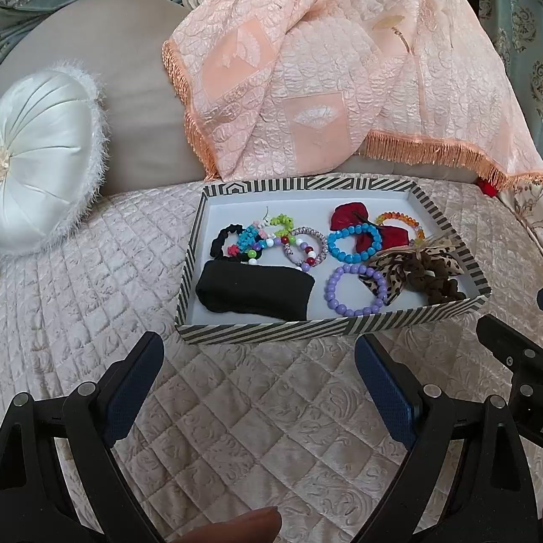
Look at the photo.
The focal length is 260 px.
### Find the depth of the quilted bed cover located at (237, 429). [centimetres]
17.8 cm, roughly.

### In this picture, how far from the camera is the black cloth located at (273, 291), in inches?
Somewhere near 9.3 in.

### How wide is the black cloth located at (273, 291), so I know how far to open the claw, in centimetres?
I'd say 4.7 cm.

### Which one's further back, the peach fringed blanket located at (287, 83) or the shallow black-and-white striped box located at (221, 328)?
That's the peach fringed blanket.

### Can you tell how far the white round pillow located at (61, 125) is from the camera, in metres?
That's 0.283 m.

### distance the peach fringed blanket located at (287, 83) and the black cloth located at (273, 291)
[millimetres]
I'd say 345 mm.

